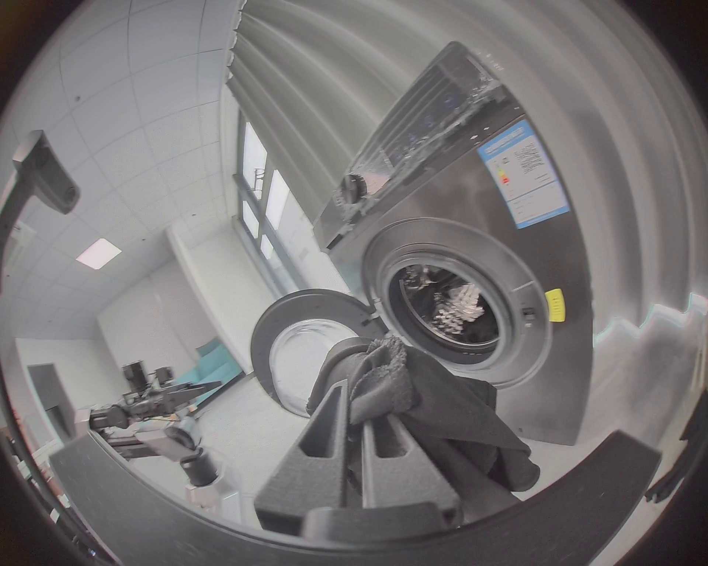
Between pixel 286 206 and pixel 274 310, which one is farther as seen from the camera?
pixel 286 206

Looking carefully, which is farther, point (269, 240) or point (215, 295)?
point (215, 295)

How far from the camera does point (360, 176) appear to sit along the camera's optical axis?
333 millimetres

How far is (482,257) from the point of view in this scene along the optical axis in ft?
0.828

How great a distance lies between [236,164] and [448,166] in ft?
10.675

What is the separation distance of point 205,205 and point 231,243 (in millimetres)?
1050

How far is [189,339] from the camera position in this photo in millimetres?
2917

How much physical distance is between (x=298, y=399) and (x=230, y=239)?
13.270 feet

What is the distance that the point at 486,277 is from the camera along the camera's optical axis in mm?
267

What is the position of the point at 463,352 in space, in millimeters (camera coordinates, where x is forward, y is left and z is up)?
(449, -292, -184)

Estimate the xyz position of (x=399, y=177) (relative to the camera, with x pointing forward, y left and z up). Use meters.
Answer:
(0.270, -0.070, 0.164)

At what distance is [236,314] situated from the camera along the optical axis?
127.21 inches

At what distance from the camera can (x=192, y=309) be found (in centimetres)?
306.5

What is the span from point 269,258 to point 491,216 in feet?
12.310

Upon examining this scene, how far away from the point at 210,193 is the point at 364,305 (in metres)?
3.343

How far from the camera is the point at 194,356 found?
290.2 cm

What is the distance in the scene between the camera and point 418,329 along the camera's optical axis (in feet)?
1.786

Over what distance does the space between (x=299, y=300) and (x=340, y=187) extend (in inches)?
12.73

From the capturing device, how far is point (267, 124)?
40.98 inches

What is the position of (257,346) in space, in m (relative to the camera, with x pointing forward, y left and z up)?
(0.539, 0.300, -0.198)

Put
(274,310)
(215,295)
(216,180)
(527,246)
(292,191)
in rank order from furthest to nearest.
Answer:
(215,295) → (216,180) → (292,191) → (274,310) → (527,246)

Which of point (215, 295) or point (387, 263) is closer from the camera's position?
point (387, 263)

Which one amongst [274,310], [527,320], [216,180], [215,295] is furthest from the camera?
[215,295]
